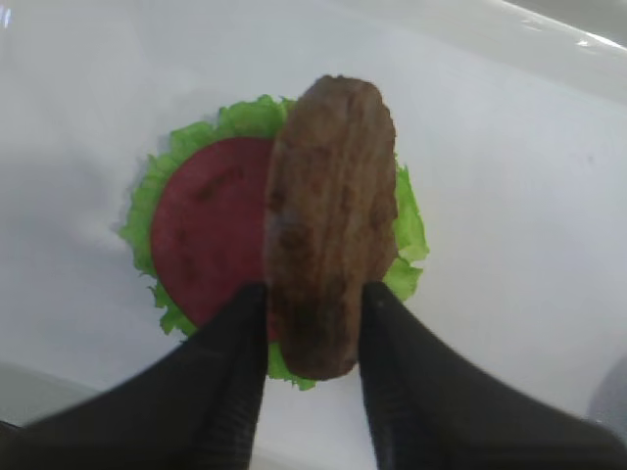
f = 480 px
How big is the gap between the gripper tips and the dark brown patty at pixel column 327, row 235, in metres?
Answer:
0.033 metres
